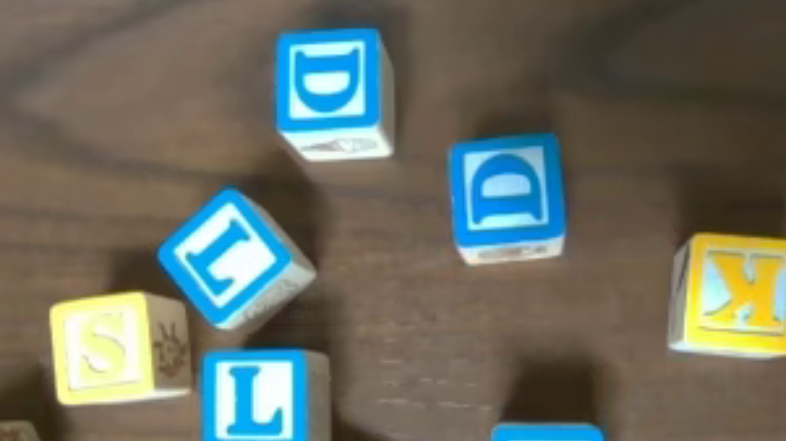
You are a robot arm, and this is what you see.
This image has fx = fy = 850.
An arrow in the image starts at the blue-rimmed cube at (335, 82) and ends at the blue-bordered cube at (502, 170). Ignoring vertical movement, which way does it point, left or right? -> right
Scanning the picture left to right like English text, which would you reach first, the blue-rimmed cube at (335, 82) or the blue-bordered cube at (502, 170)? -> the blue-rimmed cube
